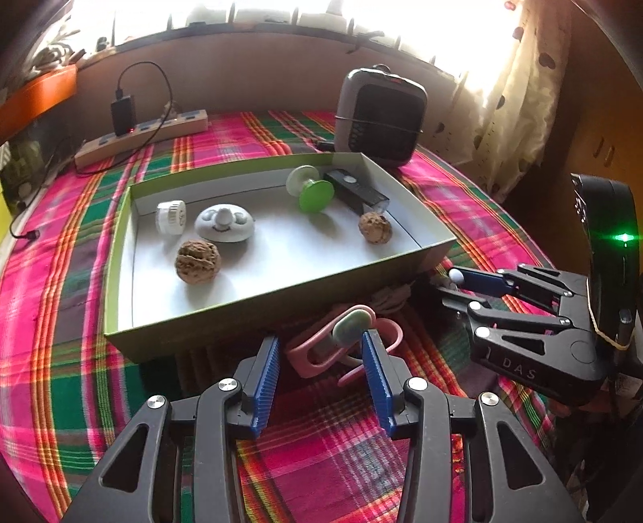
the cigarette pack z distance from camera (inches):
Not in view.
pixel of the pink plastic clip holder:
[319, 359]
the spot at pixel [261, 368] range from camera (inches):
3
